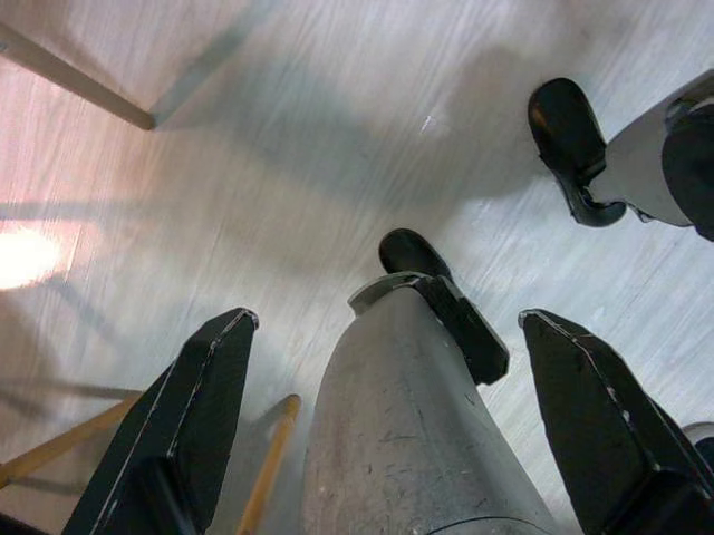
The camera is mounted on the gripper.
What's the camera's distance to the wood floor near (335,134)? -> Depth: 22.5 inches.
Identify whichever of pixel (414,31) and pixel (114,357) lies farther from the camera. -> It's pixel (114,357).
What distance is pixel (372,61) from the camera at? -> 21.5 inches, roughly.
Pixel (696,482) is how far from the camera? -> Approximately 2.5 inches.
